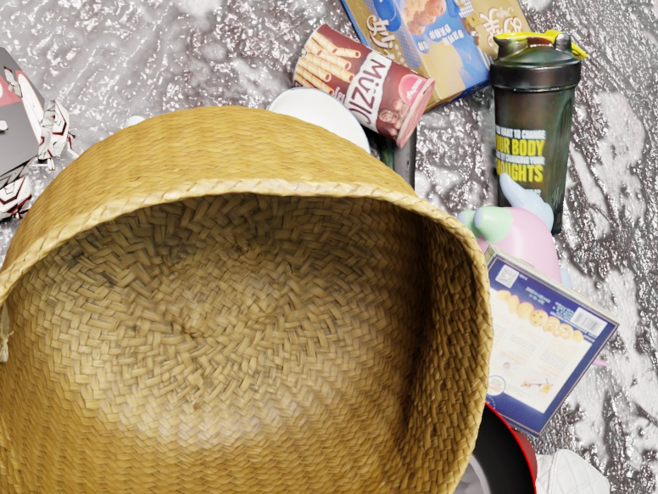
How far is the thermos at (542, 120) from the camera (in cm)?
85.4
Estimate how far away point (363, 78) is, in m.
0.713
